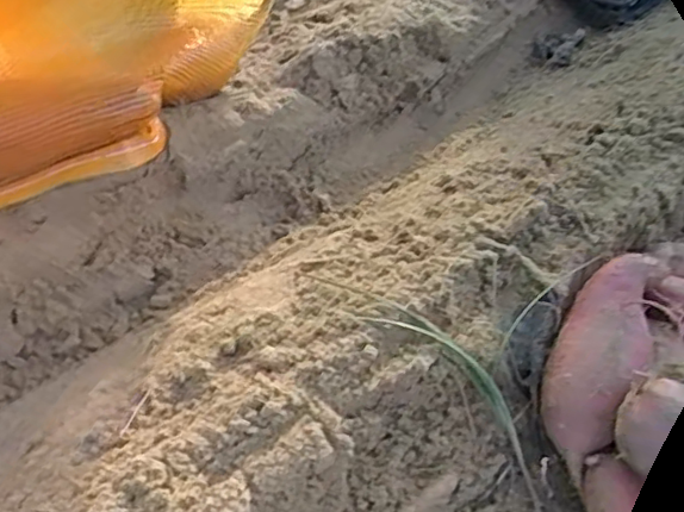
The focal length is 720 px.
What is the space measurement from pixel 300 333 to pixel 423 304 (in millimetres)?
83

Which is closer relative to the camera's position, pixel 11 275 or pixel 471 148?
pixel 11 275

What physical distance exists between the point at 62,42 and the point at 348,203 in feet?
0.890

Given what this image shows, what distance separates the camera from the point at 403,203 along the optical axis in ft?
2.023

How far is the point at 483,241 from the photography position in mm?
500

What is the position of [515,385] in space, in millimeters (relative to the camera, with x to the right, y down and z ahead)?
(115, 86, 480)

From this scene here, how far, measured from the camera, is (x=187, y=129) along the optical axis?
619 millimetres

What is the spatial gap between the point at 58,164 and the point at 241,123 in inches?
6.12

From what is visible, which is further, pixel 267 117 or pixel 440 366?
pixel 267 117

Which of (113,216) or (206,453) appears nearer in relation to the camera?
(206,453)

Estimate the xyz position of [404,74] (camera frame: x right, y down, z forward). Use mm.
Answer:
(61, -177, 705)

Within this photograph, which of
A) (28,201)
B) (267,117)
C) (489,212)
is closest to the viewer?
(489,212)

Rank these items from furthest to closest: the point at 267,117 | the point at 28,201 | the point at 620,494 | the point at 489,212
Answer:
the point at 267,117 > the point at 28,201 > the point at 489,212 > the point at 620,494

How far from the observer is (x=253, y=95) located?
0.654 metres

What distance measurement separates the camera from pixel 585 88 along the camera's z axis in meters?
0.672

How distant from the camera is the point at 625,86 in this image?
2.152ft

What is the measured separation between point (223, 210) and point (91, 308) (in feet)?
0.455

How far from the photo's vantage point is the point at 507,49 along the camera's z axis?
2.428ft

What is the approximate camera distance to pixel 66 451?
45.3 cm

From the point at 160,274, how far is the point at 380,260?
7.40 inches

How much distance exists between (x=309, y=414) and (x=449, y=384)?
9.2cm

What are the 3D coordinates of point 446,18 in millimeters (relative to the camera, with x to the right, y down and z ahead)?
(107, -243, 741)

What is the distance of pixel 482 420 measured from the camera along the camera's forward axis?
0.461 meters
